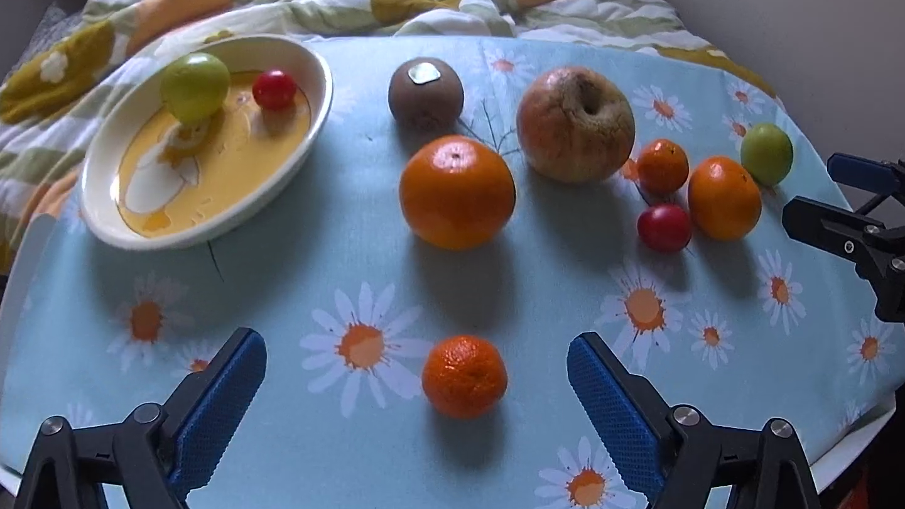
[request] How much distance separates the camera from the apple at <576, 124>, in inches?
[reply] around 7.3 in
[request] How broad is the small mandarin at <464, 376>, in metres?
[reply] around 0.034 m
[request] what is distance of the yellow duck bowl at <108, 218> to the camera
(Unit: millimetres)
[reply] around 196 mm
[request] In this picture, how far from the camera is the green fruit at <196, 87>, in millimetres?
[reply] around 224 mm
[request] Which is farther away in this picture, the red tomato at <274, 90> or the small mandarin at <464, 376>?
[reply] the red tomato
